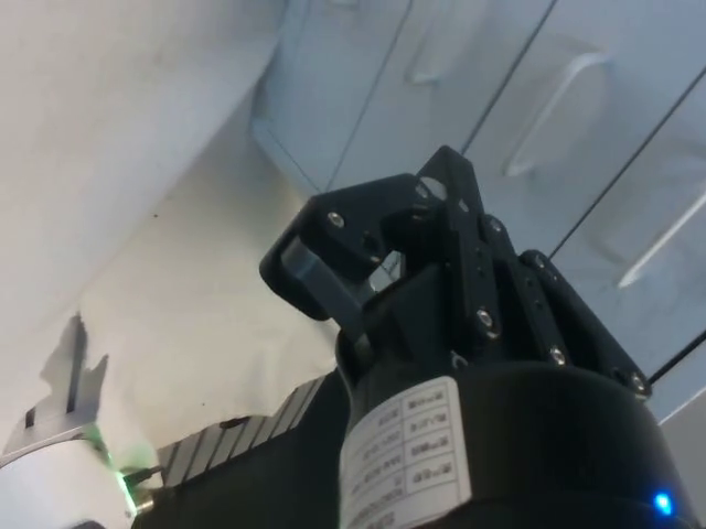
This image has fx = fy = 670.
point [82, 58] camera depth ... 39 cm
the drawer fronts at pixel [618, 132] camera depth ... 30 cm
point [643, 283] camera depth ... 31 cm
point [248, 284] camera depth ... 69 cm
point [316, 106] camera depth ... 45 cm
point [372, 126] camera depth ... 42 cm
